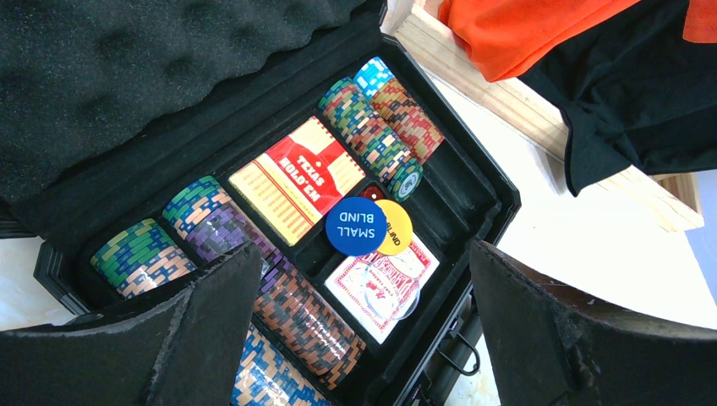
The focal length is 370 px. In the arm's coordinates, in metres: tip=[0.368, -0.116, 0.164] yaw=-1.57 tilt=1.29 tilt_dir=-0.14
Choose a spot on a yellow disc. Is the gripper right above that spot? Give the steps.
Yellow disc: at (399, 230)
Where the gripper would land: (295, 287)
Gap right in the image: about 0.090 m
Gap up in the image: about 0.056 m
Image right, in the arm's axes = (cos(yaw), sin(yaw)) = (cos(-1.57), sin(-1.57)) = (0.001, -1.000)
Image up, in the arm's axes = (-sin(yaw), cos(yaw)) = (1.000, 0.001)
Move = gap right * image right + gap up * image up = 0.090 * (0.001, -1.000) + 0.056 * (1.000, 0.001) = (0.056, -0.090) m
New position = tip + move = (0.368, -0.116) + (0.056, -0.090) = (0.424, -0.206) m
Length of the move = sqrt(0.056^2 + (-0.090)^2) = 0.106 m
Lined up (within 0.02 m)? 0.106 >= 0.02, so no
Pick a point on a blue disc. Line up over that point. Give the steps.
Blue disc: at (354, 217)
Where the gripper would land: (295, 287)
Gap right in the image: about 0.047 m
Gap up in the image: about 0.060 m
Image right, in the arm's axes = (cos(yaw), sin(yaw)) = (cos(-1.57), sin(-1.57)) = (0.001, -1.000)
Image up, in the arm's axes = (-sin(yaw), cos(yaw)) = (1.000, 0.001)
Move = gap right * image right + gap up * image up = 0.047 * (0.001, -1.000) + 0.060 * (1.000, 0.001) = (0.060, -0.047) m
New position = tip + move = (0.368, -0.116) + (0.060, -0.047) = (0.428, -0.163) m
Length of the move = sqrt(0.060^2 + (-0.047)^2) = 0.076 m
Lined up to begin with (within 0.02 m)? 0.076 >= 0.02, so no
